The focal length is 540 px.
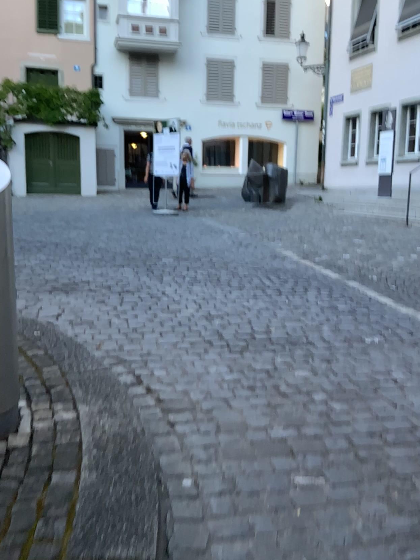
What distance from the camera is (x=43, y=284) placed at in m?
4.99

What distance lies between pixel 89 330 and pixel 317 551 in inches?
97.0

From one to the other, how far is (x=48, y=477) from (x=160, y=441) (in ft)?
2.00

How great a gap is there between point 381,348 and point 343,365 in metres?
0.59

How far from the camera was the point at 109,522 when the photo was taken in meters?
1.77

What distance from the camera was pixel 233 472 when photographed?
2300 millimetres

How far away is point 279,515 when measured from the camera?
2.06m

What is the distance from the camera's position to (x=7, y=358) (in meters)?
2.22

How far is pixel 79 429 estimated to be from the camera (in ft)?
7.75

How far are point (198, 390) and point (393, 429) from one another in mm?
1081

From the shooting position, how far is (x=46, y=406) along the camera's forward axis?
2545mm

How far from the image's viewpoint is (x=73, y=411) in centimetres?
252

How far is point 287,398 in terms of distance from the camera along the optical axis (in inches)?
122

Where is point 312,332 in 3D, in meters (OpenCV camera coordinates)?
(0.83, 0.43, 4.35)

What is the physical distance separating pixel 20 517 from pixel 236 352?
220 cm

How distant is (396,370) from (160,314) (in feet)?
6.36

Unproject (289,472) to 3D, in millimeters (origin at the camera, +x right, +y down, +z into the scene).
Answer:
(344, 827, 2341)

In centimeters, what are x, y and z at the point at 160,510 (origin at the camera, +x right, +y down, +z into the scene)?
(-17, 79, 189)
